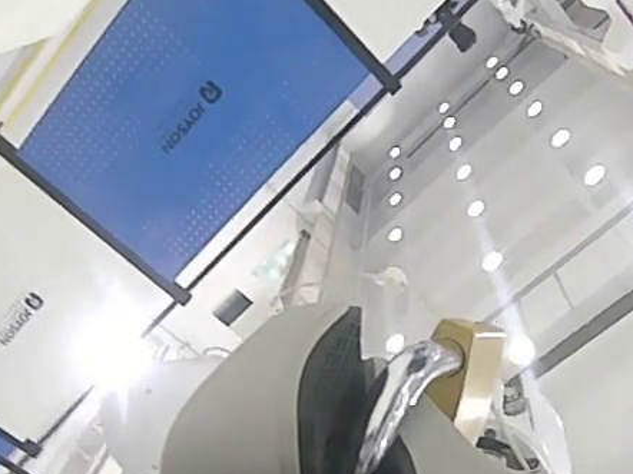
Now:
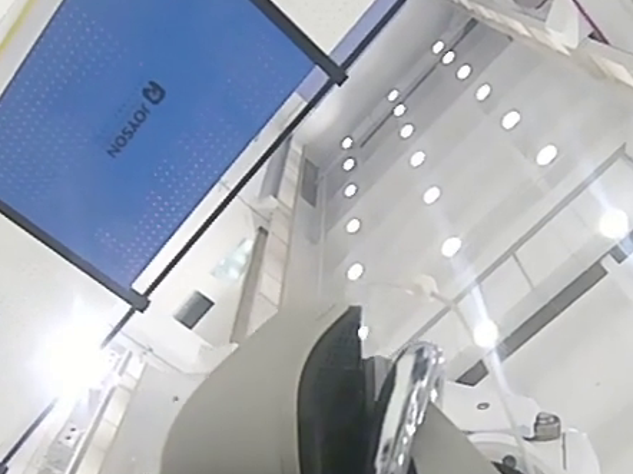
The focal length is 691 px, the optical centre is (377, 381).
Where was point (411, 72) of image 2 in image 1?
[464, 85]
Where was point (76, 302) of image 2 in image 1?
[120, 292]
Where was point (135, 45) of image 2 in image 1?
[195, 44]
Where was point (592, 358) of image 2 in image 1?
[628, 383]
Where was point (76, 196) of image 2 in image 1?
[128, 189]
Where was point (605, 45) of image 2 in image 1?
out of view
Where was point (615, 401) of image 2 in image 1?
out of view
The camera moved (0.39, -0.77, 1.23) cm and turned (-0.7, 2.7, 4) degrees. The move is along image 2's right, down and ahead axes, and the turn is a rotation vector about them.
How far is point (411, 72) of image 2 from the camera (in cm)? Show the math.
In image 1: (464, 85)
Lens distortion: small
Without the rotation = (464, 85) rotated by (0.7, -2.7, -4) degrees = (410, 72)
Parallax in x = 410 − 411 = -1 px, too small to triangulate
Depth ≈ 1163.2 cm
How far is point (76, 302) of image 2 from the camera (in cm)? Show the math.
In image 1: (120, 292)
Lens distortion: small
Without the rotation = (120, 292) rotated by (0.7, -2.7, -4) degrees = (76, 301)
Parallax in y = 301 − 302 = -1 px, too small to triangulate
Depth ≈ 388.4 cm
